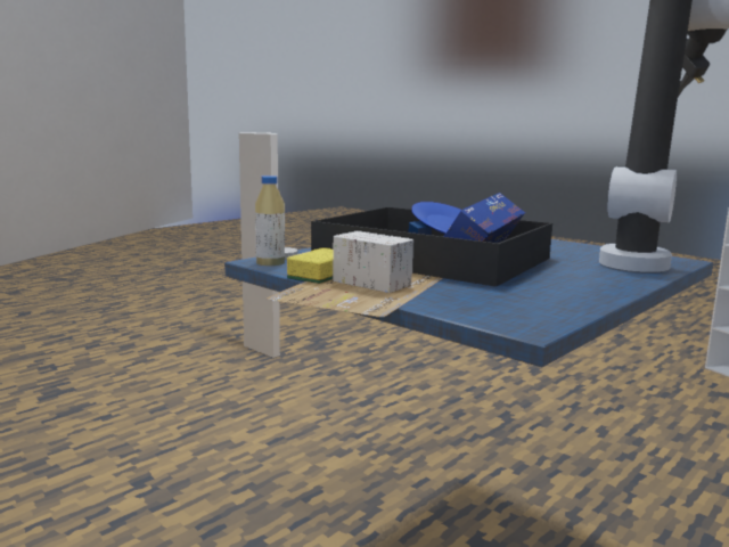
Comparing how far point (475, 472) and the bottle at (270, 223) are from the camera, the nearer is the bottle at (270, 223).
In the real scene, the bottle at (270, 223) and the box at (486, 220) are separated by 0.4 m, point to point.
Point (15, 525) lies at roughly 1.6 m from the camera.
